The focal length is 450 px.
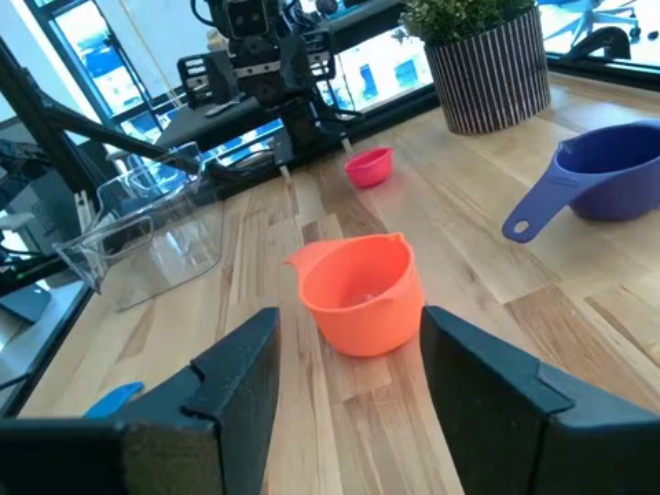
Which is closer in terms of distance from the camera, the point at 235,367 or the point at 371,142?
the point at 235,367

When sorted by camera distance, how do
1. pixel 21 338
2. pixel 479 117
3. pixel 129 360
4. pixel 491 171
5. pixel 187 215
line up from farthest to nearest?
pixel 21 338 > pixel 479 117 > pixel 187 215 > pixel 491 171 > pixel 129 360

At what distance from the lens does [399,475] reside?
0.237 metres

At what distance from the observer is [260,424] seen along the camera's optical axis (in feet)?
0.263

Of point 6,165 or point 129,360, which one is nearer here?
point 129,360

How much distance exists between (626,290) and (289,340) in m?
0.239

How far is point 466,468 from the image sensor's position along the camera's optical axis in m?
0.083

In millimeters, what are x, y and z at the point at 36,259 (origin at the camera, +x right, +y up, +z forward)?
(-542, -22, 801)

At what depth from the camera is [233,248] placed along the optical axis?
0.564m

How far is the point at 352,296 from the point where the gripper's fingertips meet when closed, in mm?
252

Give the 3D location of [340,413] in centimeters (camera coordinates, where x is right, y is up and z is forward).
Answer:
(0.6, -10.6, 28.5)

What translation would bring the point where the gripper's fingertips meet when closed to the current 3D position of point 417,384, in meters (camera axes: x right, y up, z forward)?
(0.048, -0.067, 0.173)

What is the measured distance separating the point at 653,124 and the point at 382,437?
0.980 ft

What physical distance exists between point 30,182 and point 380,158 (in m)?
0.645

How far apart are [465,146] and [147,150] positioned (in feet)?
1.567

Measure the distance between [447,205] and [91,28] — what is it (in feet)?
11.834

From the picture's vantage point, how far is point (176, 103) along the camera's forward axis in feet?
11.016

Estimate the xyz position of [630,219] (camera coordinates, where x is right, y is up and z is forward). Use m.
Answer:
(0.221, 0.021, 0.334)

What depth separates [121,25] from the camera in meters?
3.093

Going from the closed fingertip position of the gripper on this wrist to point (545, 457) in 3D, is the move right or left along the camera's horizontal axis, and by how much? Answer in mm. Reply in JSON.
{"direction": "right", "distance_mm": 22}

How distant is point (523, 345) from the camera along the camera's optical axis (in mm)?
276

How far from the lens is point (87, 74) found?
129.35 inches

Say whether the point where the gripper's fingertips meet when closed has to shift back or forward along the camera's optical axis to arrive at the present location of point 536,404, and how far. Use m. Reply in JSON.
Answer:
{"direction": "back", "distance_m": 0.047}

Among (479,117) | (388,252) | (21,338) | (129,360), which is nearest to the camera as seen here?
(388,252)

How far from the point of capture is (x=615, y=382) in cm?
23.6

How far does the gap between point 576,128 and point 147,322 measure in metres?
0.508

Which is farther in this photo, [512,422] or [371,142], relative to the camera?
[371,142]
